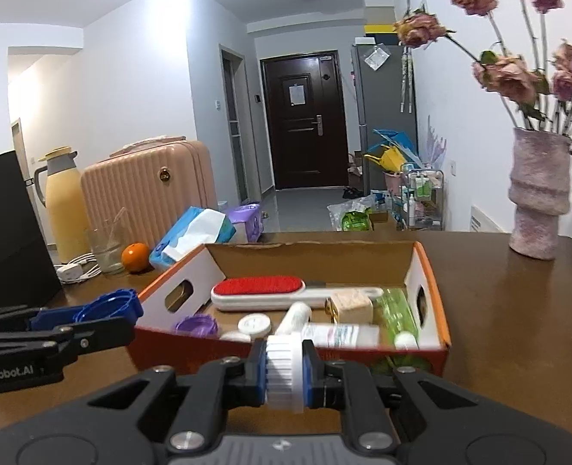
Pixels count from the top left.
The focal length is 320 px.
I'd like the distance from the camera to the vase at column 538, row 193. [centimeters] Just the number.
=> 44
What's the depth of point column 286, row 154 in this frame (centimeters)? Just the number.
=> 491
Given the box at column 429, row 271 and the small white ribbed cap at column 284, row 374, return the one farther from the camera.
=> box
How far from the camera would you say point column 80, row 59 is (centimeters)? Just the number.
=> 271
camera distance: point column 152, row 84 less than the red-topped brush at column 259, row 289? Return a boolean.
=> false
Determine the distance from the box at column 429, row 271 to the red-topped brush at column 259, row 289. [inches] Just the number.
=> 9
